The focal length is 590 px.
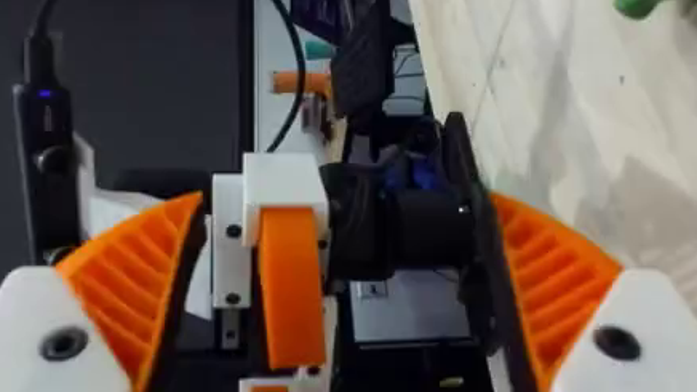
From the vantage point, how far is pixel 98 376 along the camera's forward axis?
103mm

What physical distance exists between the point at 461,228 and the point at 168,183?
0.747ft

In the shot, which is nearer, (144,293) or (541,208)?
(144,293)

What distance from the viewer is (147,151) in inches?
103.47

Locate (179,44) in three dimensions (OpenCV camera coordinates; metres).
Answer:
(-0.822, -0.741, 2.806)

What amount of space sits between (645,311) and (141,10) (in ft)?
10.01

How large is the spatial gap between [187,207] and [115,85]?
9.098 ft

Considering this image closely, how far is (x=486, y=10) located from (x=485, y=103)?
2.82 inches

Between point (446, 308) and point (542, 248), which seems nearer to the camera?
point (542, 248)

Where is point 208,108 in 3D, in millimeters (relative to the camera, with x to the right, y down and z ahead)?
(-665, -418, 2743)

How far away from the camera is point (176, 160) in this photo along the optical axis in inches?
104.02

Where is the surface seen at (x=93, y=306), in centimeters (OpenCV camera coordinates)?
(-5.4, 2.3, 12.3)

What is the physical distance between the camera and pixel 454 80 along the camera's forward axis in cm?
54.7

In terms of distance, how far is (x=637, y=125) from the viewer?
277mm

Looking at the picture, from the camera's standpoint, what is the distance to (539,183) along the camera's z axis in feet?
1.24

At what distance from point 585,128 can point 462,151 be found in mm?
184

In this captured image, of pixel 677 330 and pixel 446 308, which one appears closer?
pixel 677 330

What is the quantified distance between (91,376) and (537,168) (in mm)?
328

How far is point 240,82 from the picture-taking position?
9.225ft

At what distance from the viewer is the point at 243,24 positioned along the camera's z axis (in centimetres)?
290.3

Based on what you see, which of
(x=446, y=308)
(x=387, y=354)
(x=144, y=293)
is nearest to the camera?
(x=144, y=293)

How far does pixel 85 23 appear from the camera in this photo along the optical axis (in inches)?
107.80

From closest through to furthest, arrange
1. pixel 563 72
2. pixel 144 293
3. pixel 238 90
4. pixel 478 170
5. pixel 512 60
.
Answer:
pixel 144 293 < pixel 563 72 < pixel 512 60 < pixel 478 170 < pixel 238 90
